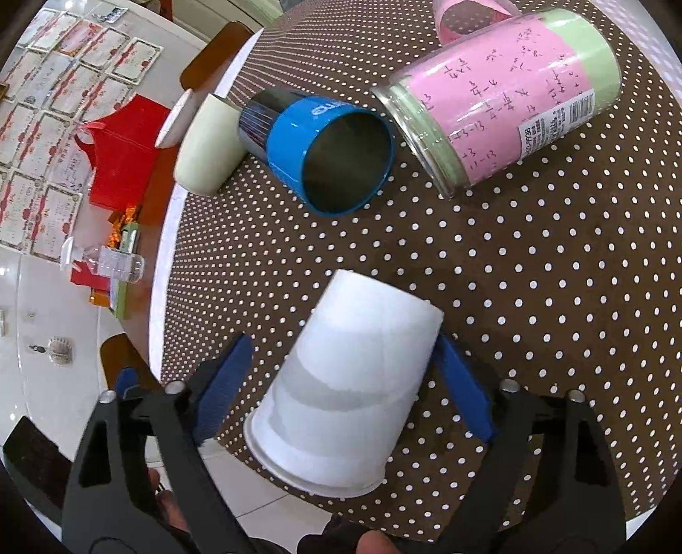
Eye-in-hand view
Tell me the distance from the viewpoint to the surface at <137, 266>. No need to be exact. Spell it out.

forty-five centimetres

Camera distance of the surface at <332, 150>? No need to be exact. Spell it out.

fourteen centimetres

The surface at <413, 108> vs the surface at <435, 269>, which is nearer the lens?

the surface at <413, 108>

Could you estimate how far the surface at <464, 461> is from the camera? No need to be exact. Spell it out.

ten centimetres

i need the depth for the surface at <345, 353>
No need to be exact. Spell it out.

nine centimetres

